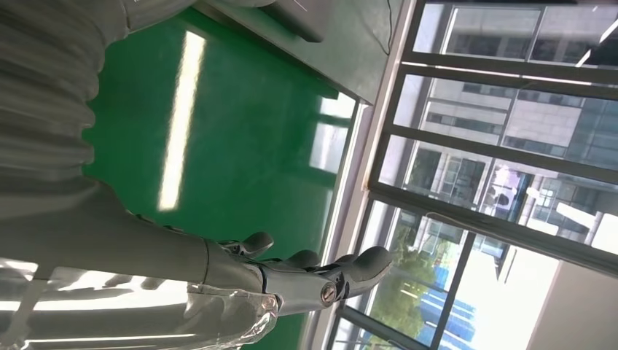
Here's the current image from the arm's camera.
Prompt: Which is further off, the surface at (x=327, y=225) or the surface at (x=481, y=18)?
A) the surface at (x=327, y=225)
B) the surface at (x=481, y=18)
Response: B

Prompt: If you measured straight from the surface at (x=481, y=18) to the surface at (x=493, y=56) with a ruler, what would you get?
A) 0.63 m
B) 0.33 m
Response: B

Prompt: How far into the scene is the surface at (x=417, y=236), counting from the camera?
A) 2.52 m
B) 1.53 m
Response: A

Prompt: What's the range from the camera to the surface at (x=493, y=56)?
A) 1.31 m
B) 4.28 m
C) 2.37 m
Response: C

